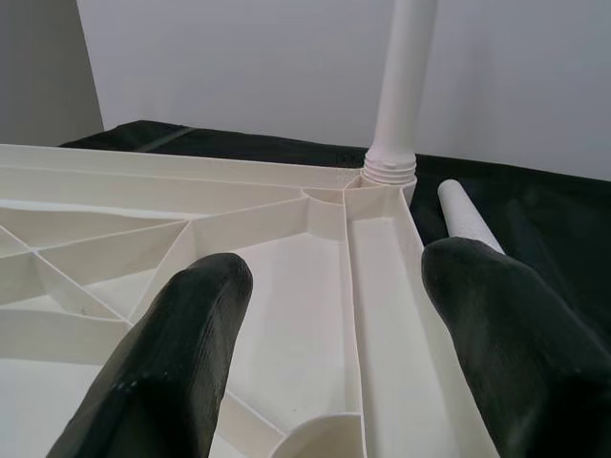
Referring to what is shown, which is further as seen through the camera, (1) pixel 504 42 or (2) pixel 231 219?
(1) pixel 504 42

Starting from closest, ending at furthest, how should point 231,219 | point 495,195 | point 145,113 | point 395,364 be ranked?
point 395,364 < point 231,219 < point 495,195 < point 145,113

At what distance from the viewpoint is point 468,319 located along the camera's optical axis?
0.261ft

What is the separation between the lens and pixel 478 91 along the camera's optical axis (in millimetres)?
502

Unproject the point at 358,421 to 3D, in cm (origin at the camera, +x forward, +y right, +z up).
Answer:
(13.2, 1.8, -6.7)

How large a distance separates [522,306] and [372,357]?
0.448 ft

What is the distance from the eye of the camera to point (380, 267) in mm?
263

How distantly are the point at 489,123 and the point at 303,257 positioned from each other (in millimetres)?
373

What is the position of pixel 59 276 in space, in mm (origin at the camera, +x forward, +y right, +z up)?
(203, -131, -27)

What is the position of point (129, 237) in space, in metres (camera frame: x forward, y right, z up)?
(0.229, -0.106, -0.007)

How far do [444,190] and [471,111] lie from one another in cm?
20.5

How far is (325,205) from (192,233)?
0.333 ft

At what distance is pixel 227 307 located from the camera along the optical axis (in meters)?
0.080

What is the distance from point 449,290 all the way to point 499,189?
1.262ft

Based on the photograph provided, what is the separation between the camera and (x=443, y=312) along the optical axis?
0.311 feet

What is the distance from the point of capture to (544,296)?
0.216 ft

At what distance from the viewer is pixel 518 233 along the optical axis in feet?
1.134

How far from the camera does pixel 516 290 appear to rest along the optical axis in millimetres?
68

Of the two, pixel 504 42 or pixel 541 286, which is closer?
pixel 541 286

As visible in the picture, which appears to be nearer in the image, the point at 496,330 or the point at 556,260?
the point at 496,330

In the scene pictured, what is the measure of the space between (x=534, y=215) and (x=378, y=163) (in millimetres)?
176

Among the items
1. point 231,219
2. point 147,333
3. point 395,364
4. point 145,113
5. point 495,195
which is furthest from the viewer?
point 145,113

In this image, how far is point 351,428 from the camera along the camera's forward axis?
0.428 ft
